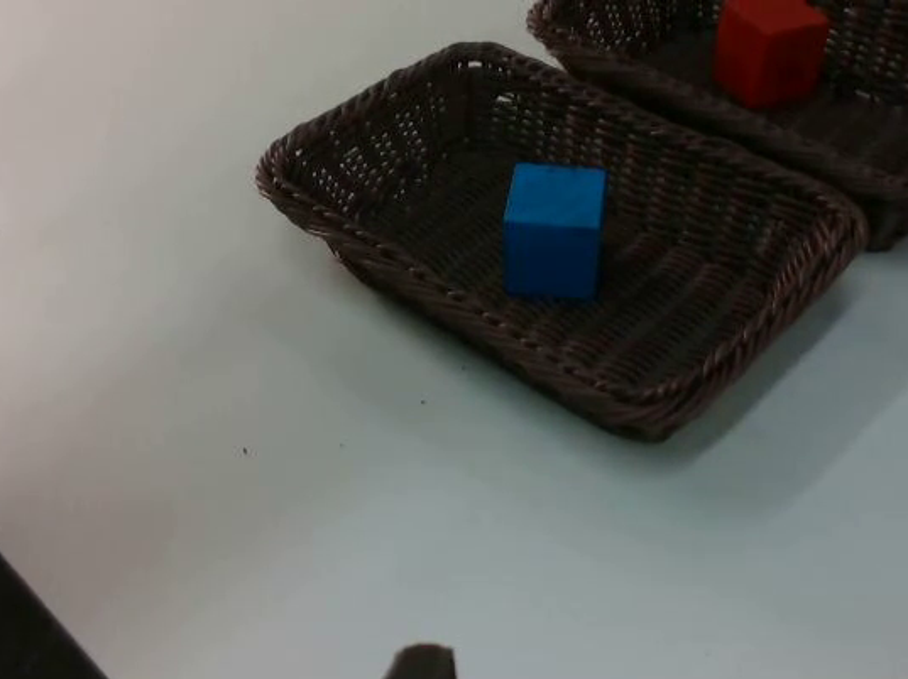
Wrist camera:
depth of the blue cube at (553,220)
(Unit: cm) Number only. 52.4
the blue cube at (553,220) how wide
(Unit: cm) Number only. 4.8
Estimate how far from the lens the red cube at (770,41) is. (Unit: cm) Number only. 62.5
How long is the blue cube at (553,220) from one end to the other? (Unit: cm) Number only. 6.9
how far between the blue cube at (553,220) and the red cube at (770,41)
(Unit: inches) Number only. 8.3
